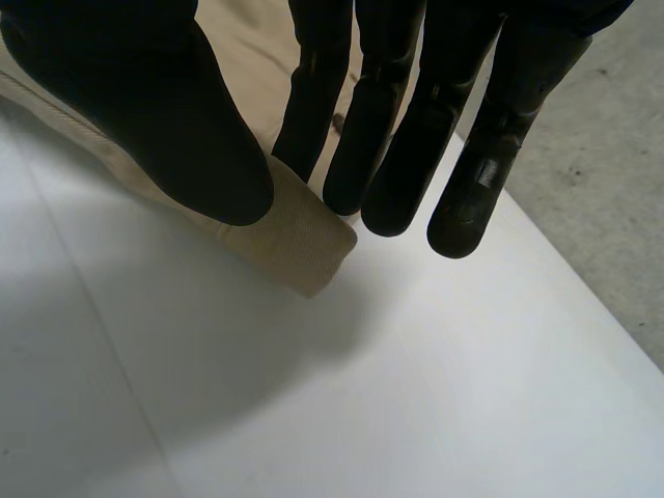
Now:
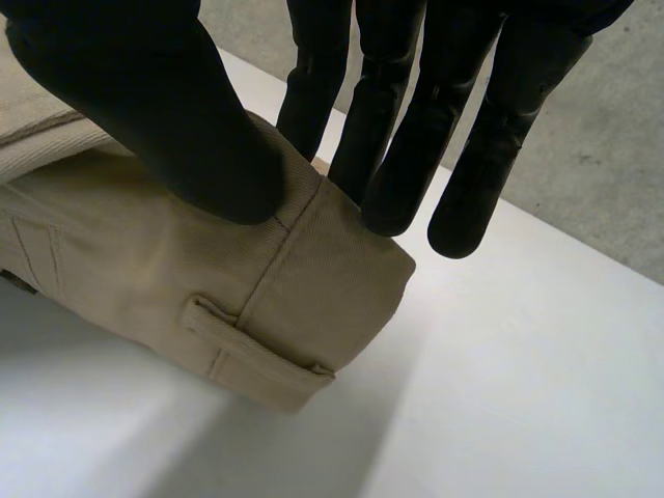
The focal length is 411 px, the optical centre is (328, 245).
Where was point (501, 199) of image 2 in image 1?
[596, 298]
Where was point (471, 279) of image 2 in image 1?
[564, 401]
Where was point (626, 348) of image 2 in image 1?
out of view
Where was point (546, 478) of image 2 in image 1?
out of view
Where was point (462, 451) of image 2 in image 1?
out of view
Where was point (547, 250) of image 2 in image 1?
[647, 391]
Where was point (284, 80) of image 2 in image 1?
hidden
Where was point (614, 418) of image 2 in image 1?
out of view
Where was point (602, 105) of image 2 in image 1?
out of view
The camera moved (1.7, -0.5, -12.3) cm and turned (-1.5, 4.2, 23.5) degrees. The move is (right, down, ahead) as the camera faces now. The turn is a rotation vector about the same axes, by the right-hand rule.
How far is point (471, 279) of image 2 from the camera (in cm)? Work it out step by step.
In image 1: (564, 401)
Lens distortion: small
With the camera's turn undone = (564, 401) rotated by (1.5, -4.2, -23.5) degrees = (563, 287)
Shift in x = 563 - 471 = 92 px
Pixels from centre = 563 - 328 = 235 px
Depth = (focal length × move right - pixels from centre × move ahead) / shift = (411 × 1.7 - 235 × (-12.3)) / 92 = (698.7 - (-2890.5)) / 92 = 3589.2 / 92 = 39.0 cm
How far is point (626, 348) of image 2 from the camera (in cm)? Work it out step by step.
In image 1: out of view, so can't triangulate
Depth ≈ 39.0 cm
